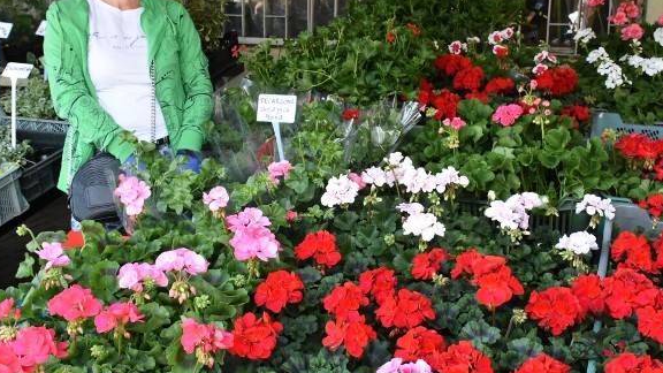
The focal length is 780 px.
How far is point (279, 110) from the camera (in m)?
2.293
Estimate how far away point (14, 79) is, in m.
3.156
